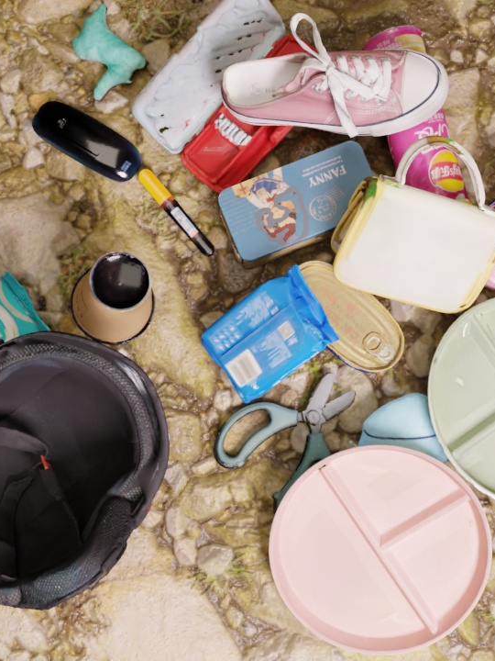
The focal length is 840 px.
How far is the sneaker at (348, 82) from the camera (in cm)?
86.7
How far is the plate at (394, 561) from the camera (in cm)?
87.9
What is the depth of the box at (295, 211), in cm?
92.9
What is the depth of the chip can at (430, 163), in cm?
93.3
